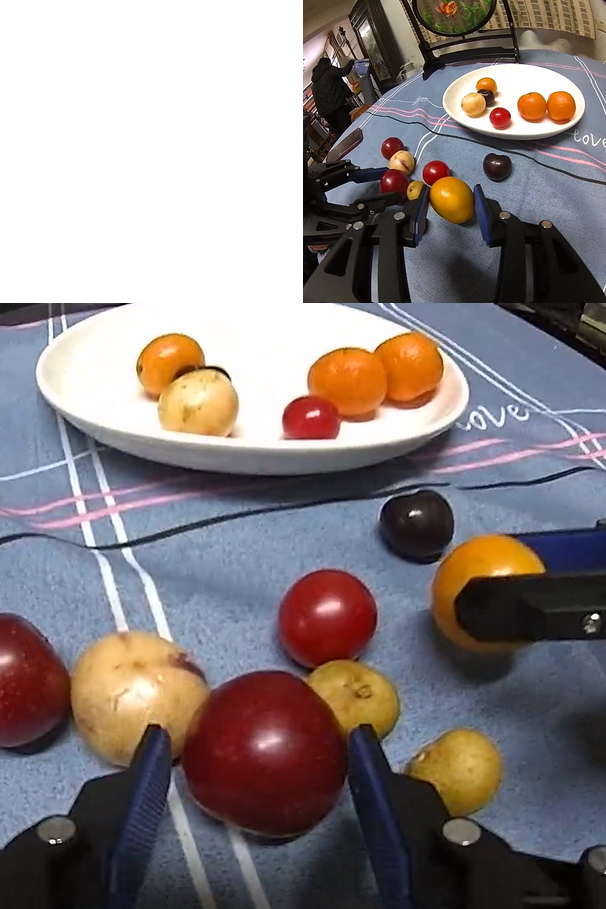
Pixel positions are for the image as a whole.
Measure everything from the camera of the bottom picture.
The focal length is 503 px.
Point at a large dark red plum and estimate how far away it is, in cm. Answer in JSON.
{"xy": [263, 754], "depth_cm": 10.6}
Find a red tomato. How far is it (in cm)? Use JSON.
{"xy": [327, 619], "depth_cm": 15.0}
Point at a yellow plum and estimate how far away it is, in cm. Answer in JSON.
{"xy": [137, 696], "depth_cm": 12.6}
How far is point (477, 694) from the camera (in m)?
0.159
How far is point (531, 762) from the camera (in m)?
0.141
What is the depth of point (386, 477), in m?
0.230
